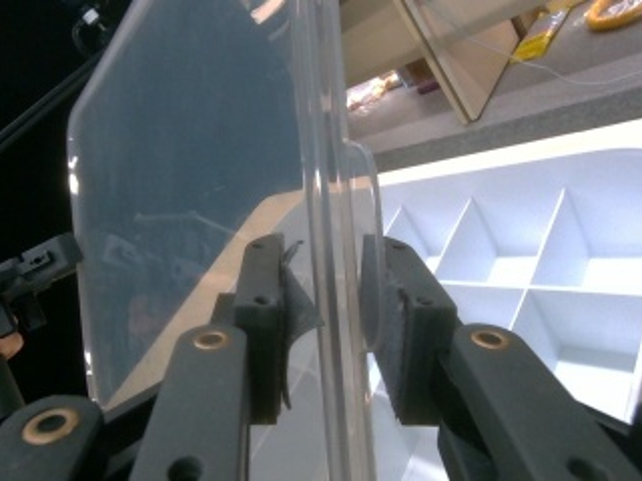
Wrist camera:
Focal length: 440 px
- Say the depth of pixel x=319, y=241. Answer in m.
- About 0.084 metres.
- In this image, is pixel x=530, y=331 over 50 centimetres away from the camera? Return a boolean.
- False
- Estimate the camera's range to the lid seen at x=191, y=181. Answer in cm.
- About 19.9 centimetres.
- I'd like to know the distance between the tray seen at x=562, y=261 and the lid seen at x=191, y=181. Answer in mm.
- About 218 millimetres.
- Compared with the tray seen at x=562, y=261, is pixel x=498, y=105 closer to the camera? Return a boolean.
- False
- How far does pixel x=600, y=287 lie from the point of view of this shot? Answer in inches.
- About 11.0 inches.
